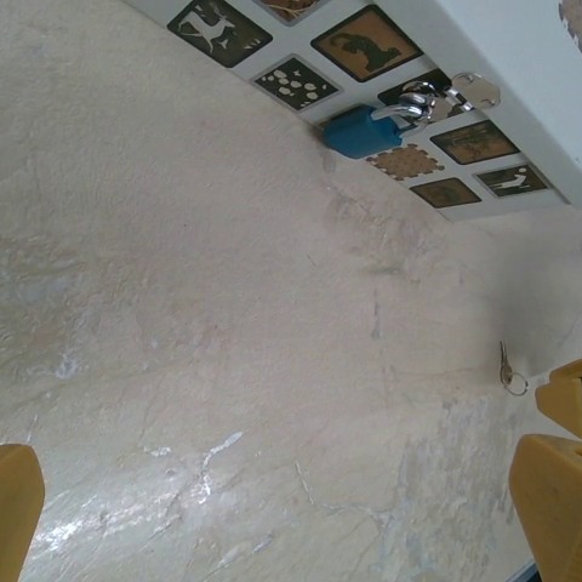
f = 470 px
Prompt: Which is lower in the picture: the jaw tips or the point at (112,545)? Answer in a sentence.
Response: In the picture, the point at (112,545) appears lower than the jaw tips.

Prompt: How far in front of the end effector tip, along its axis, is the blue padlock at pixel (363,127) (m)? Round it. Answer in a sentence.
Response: To be level with the blue padlock at pixel (363,127), the gripper must still advance 0.13 meters.

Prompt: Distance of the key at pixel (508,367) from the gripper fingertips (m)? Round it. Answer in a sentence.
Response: The key at pixel (508,367) is located 0.29 meters from the end effector's fingertips.

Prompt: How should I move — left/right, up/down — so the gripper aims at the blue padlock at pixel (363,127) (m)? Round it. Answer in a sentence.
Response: To center the blue padlock at pixel (363,127) on the tool axis, the gripper moves 0.04 meters to the right and 0.05 meters up.

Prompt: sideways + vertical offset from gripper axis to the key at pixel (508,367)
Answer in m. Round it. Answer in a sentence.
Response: In the end effector's frame, pointing the fingers straight at the key at pixel (508,367) calls for a shift of 0.17 meters to the right and 0.12 meters down.

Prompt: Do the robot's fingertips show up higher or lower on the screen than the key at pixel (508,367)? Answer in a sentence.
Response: The robot's fingertips are lower in the photo.

